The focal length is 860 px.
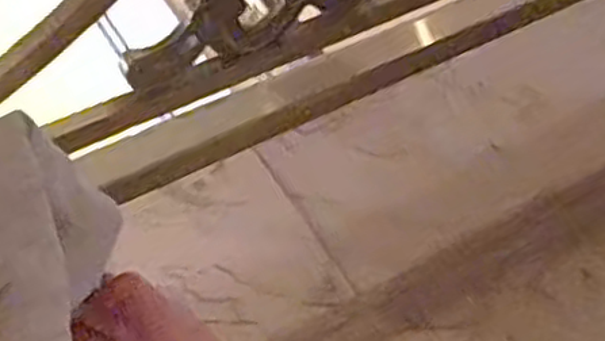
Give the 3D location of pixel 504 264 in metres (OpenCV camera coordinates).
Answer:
(0.169, 0.081, 0.757)

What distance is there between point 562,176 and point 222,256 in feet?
1.083

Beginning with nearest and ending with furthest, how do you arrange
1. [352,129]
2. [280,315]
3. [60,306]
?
1. [60,306]
2. [280,315]
3. [352,129]

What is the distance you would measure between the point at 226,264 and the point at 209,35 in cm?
22.5

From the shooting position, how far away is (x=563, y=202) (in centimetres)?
78.9

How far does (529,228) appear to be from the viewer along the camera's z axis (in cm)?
77.1

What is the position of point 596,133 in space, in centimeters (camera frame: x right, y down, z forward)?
(26.8, -3.3, 84.6)

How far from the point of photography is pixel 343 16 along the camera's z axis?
1.728ft

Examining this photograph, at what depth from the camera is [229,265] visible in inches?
25.12

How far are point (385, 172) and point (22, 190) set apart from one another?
1.345 feet

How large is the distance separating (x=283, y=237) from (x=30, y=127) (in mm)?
315

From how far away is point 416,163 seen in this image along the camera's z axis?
741mm

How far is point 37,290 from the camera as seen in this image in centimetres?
37.3

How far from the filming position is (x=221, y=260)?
2.098ft

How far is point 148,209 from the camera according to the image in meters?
0.655

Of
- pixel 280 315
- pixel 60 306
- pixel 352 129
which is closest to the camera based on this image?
pixel 60 306

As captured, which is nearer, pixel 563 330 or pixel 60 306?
pixel 60 306

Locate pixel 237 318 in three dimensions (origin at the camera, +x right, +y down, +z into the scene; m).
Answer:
(-0.047, 0.107, 0.616)

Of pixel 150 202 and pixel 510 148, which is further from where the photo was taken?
pixel 510 148

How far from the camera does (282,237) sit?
0.659 m

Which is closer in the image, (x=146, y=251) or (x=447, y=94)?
(x=146, y=251)

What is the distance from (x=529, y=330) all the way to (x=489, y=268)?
0.197 ft

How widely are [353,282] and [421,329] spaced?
3.35 inches
